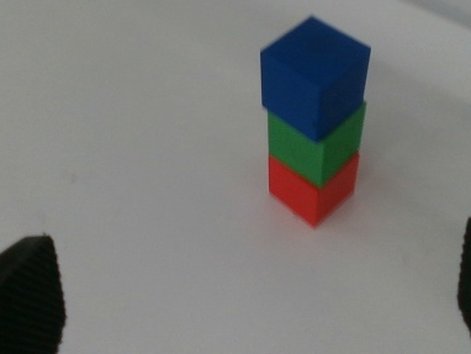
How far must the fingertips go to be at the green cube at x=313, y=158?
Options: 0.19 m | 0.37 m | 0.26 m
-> 0.26 m
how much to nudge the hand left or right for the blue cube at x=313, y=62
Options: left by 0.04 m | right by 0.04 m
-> right by 0.04 m
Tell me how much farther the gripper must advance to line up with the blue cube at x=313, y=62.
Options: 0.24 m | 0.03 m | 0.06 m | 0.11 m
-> 0.24 m
